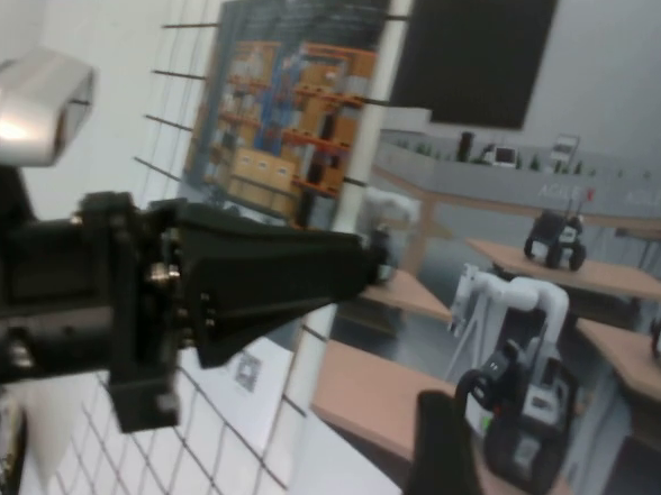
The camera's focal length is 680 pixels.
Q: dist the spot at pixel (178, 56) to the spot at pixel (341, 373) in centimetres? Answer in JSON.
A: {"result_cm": 37.7}
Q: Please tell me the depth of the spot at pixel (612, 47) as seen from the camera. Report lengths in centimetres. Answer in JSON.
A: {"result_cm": 22.2}
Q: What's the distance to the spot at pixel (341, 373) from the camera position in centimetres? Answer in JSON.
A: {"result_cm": 31.8}
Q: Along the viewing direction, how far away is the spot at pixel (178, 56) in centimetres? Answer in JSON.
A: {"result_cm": 59.0}
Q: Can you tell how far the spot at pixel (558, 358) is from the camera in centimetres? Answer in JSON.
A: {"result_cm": 21.8}
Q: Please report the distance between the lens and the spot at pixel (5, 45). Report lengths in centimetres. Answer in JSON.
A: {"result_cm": 122.6}
